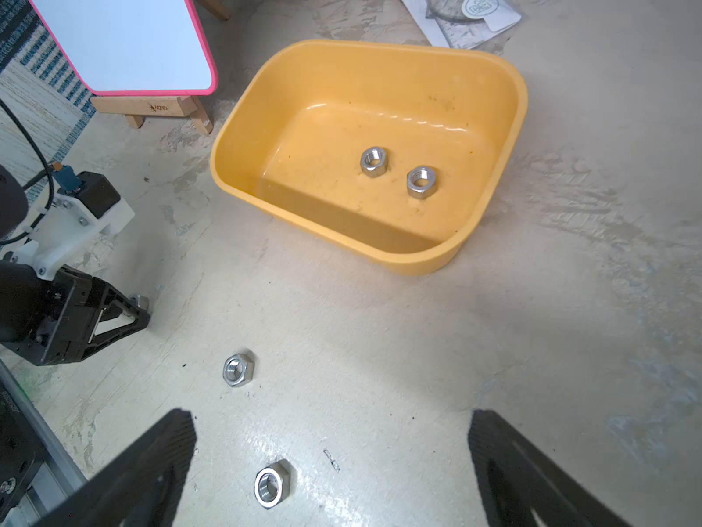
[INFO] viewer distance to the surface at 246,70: 41.6 centimetres
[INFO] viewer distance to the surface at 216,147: 27.6 centimetres
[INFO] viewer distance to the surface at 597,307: 21.2 centimetres
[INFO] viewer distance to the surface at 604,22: 28.1 centimetres
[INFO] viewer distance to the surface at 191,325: 29.9 centimetres
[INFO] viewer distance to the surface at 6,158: 47.0 centimetres
